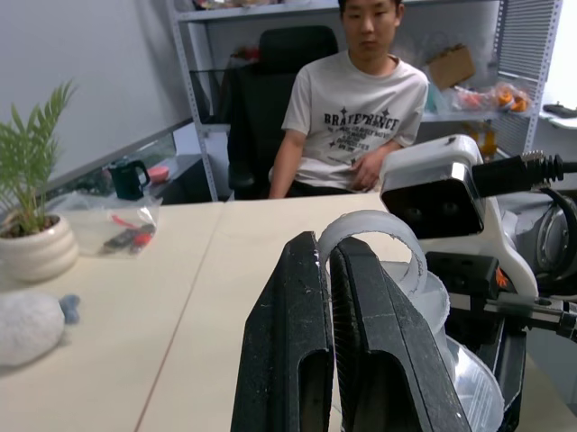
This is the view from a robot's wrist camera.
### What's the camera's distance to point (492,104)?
57.7 in

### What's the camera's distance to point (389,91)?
44.1 in

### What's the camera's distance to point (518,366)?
5.7 in

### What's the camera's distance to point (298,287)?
2.8 in

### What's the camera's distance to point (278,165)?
46.4 in

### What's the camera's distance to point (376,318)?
2.6 in

